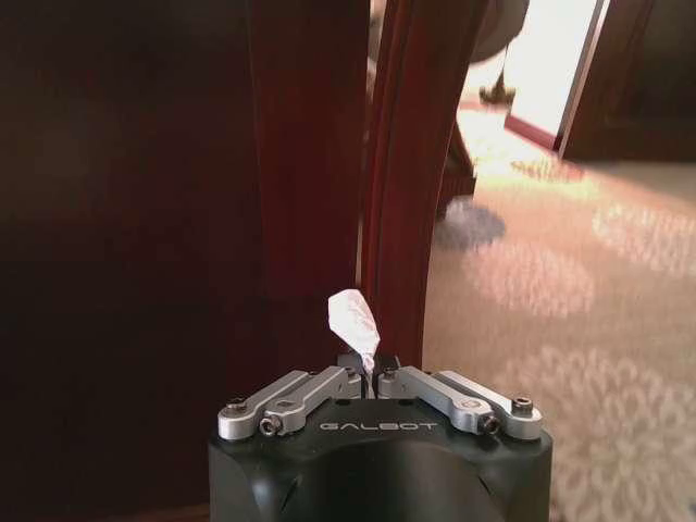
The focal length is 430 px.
Which object, the spot at (231, 156) or the table leg at (408, 173), has more distance to the camera?
the spot at (231, 156)
Depth to the spot at (253, 71), please.
64.1 centimeters
need distance the spot at (152, 492) to the table leg at (408, 173)
53.8 centimeters
Looking at this photo, what's the depth of the spot at (672, 497)?
59.5 centimeters
How far apart, point to point, are the spot at (672, 497) and the spot at (617, 280)?
59.2 centimeters
Is the spot at (152, 492) out past 100 centimeters from the camera?
no
What's the distance from my viewpoint to the spot at (214, 49)?
61.7 centimeters
